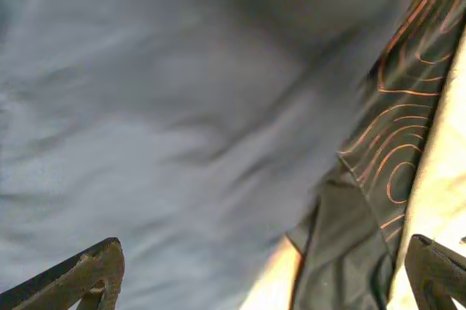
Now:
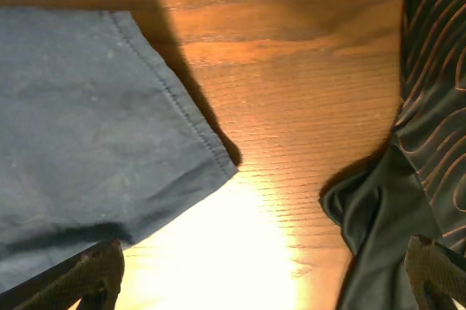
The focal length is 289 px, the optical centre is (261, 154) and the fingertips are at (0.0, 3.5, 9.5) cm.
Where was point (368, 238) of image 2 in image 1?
[312, 237]
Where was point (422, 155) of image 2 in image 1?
[355, 154]
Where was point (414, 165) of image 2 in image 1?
[347, 163]
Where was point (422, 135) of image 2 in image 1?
[355, 136]
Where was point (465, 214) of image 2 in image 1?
[399, 205]
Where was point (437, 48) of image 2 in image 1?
[360, 57]
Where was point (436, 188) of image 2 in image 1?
[370, 183]
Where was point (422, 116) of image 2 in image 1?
[354, 118]
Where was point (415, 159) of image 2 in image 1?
[349, 158]
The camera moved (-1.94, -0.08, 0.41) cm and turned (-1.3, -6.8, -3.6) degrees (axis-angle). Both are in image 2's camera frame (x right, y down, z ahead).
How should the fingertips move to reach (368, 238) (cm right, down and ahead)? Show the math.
Match in image 1: (312, 237)
Lens distortion: small
With the camera's turn undone = (312, 237) rotated by (1.3, 6.8, 3.6) degrees = (343, 236)
Shift in x = 343 - 368 = -25 px
Pixels from centre = 343 - 261 = 82 px
Depth = (focal length * move right - pixels from centre * move ahead) / shift = (289 * (-1.94) - 82 * 0.41) / (-25) = (-560.66 - 33.62) / (-25) = -594.28 / (-25) = 23.8 cm
Right of the camera = (x - centre x) * depth / focal length = (368 - 261) * 23.8 / 289 = 8.8 cm
Down from the camera = (y - centre y) * depth / focal length = (238 - 154) * 23.8 / 289 = 6.9 cm
Offset = (right, down, depth) - fingertips = (8.8, 6.9, 23.8) - (0.0, 3.5, 9.5) = (8.8, 3.4, 14.3) cm
Between the fingers? no
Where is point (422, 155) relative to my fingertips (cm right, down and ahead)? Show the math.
Match in image 1: (355, 154)
Lens distortion: small
With the camera's turn undone = (355, 154) rotated by (1.3, 6.8, 3.6) degrees = (395, 155)
Shift in x = 395 - 422 = -27 px
Pixels from centre = 395 - 261 = 134 px
Depth = (focal length * move right - pixels from centre * move ahead) / shift = (289 * (-1.94) - 134 * 0.41) / (-27) = (-560.66 - 54.94) / (-27) = -615.6 / (-27) = 22.8 cm
Right of the camera = (x - centre x) * depth / focal length = (422 - 261) * 22.8 / 289 = 12.7 cm
Down from the camera = (y - centre y) * depth / focal length = (155 - 154) * 22.8 / 289 = 0.1 cm
Offset = (right, down, depth) - fingertips = (12.7, 0.1, 22.8) - (0.0, 3.5, 9.5) = (12.7, -3.4, 13.3) cm
Between the fingers? no
